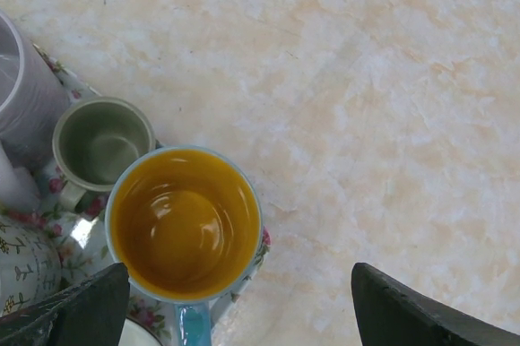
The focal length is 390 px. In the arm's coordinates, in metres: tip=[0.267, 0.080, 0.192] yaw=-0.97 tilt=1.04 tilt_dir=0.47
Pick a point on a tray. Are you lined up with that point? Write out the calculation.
Tray: pixel (83, 244)
Going straight down, the gripper lands at: (198, 274)
Offset right in the picture: about -0.088 m
Offset up in the picture: about 0.022 m
Picture right, in the arm's axes = (cos(yaw), sin(yaw)) = (cos(-0.97), sin(-0.97)) = (0.565, -0.825)
Picture up, in the arm's axes = (-sin(yaw), cos(yaw)) = (0.825, 0.565)
Move = offset right * picture right + offset up * picture up = -0.088 * (0.565, -0.825) + 0.022 * (0.825, 0.565) = (-0.032, 0.085) m
Goal = tip + move = (0.267, 0.080) + (-0.032, 0.085) = (0.235, 0.165) m
Length of the move = sqrt((-0.032)^2 + 0.085^2) = 0.091 m
Lined up (within 0.02 m)? 0.091 >= 0.02, so no
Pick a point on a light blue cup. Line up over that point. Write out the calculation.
Light blue cup: pixel (184, 224)
Going straight down, the gripper lands at: (198, 274)
Offset right in the picture: about -0.012 m
Offset up in the picture: about 0.040 m
Picture right, in the arm's axes = (cos(yaw), sin(yaw)) = (cos(-0.97), sin(-0.97)) = (0.565, -0.825)
Picture up, in the arm's axes = (-sin(yaw), cos(yaw)) = (0.825, 0.565)
Move = offset right * picture right + offset up * picture up = -0.012 * (0.565, -0.825) + 0.040 * (0.825, 0.565) = (0.026, 0.033) m
Goal = tip + move = (0.267, 0.080) + (0.026, 0.033) = (0.293, 0.113) m
Length of the move = sqrt(0.026^2 + 0.033^2) = 0.042 m
Lined up before moving (within 0.02 m)? 0.042 >= 0.02, so no
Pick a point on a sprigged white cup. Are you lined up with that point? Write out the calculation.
Sprigged white cup: pixel (24, 260)
Going straight down, the gripper lands at: (198, 274)
Offset right in the picture: about -0.104 m
Offset up in the picture: about 0.006 m
Picture right, in the arm's axes = (cos(yaw), sin(yaw)) = (cos(-0.97), sin(-0.97)) = (0.565, -0.825)
Picture up, in the arm's axes = (-sin(yaw), cos(yaw)) = (0.825, 0.565)
Move = offset right * picture right + offset up * picture up = -0.104 * (0.565, -0.825) + 0.006 * (0.825, 0.565) = (-0.054, 0.089) m
Goal = tip + move = (0.267, 0.080) + (-0.054, 0.089) = (0.213, 0.169) m
Length of the move = sqrt((-0.054)^2 + 0.089^2) = 0.104 m
Lined up (within 0.02 m)? 0.104 >= 0.02, so no
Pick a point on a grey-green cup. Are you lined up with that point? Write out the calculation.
Grey-green cup: pixel (99, 142)
Going straight down, the gripper lands at: (198, 274)
Offset right in the picture: about -0.079 m
Offset up in the picture: about 0.100 m
Picture right, in the arm's axes = (cos(yaw), sin(yaw)) = (cos(-0.97), sin(-0.97)) = (0.565, -0.825)
Picture up, in the arm's axes = (-sin(yaw), cos(yaw)) = (0.825, 0.565)
Move = offset right * picture right + offset up * picture up = -0.079 * (0.565, -0.825) + 0.100 * (0.825, 0.565) = (0.038, 0.122) m
Goal = tip + move = (0.267, 0.080) + (0.038, 0.122) = (0.305, 0.202) m
Length of the move = sqrt(0.038^2 + 0.122^2) = 0.128 m
Lined up (within 0.02 m)? 0.128 >= 0.02, so no
